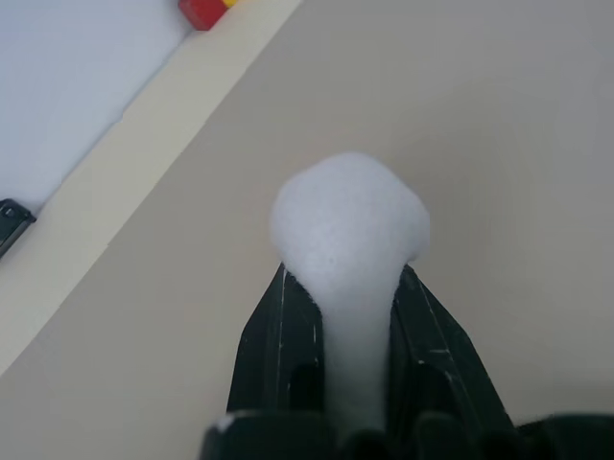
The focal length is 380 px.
What depth would a depth sensor at the camera report for the spot at (407, 281) in cm? Answer: 7.2 centimeters
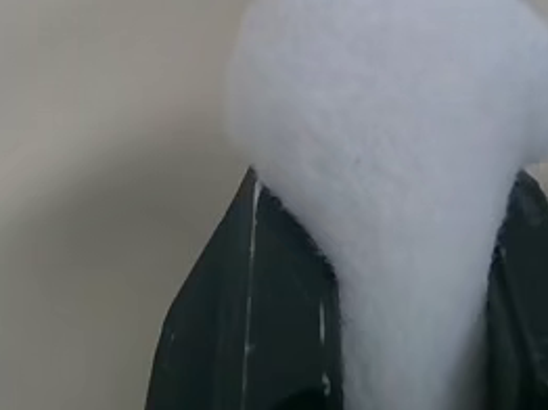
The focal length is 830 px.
What depth would a depth sensor at the camera report for the spot at (312, 277) in cm? Answer: 6.4 centimeters
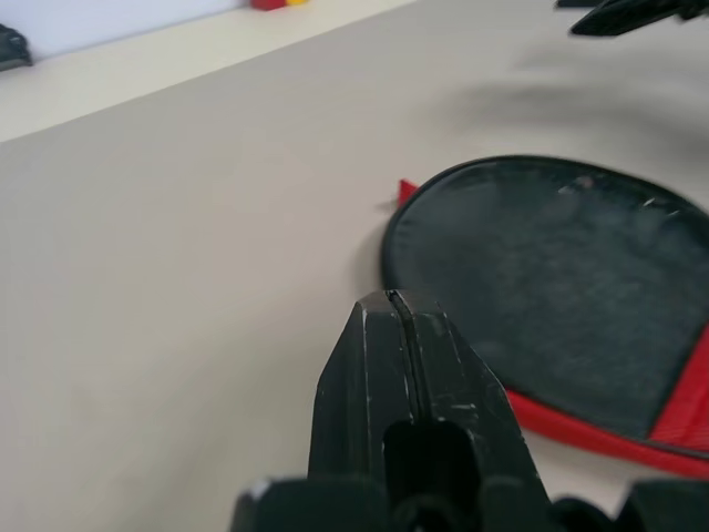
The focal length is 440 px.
What depth would a depth sensor at the camera report for the spot at (448, 340) in cm? Answer: 7.1 centimeters
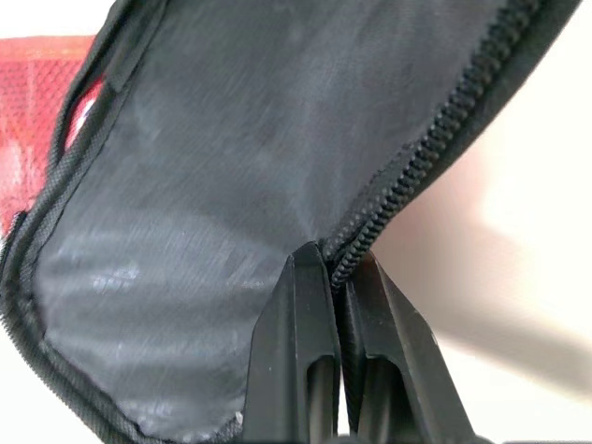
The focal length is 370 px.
What depth would a depth sensor at the camera report for the spot at (324, 151) in cm? Answer: 10.0 centimeters
